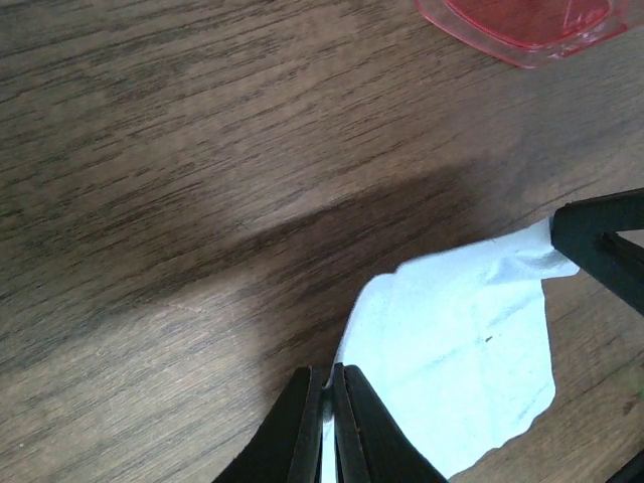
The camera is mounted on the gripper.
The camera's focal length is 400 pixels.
Q: Seen from the camera, which is farther off, the spot at pixel 346,191 or the spot at pixel 69,161? Return JSON.
A: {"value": "spot at pixel 346,191"}
Q: I'd like the distance from the camera to the spot at pixel 512,58. [mm] Return JSON.
A: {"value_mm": 148}
Q: Find the distance between the spot at pixel 481,46 and the camera. [mm] Return JSON.
A: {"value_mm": 142}
Q: How far does the spot at pixel 590,422 lie from the point of view of this shot? [mm] Return JSON.
A: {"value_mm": 224}
Q: Based on this photo, what's the distance between the spot at pixel 69,161 and the spot at pixel 481,46? [mm] Return JSON.
A: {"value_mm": 140}
Q: Compute the norm of the vector from the spot at pixel 125,43 to the spot at pixel 512,58. [mm] Return JSON.
A: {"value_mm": 133}
Q: Is it more than 73 mm from the camera to the spot at pixel 125,43? Return JSON.
A: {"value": true}
Q: Is distance camera to the spot at pixel 182,209 smaller than 60 mm? Return JSON.
A: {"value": false}
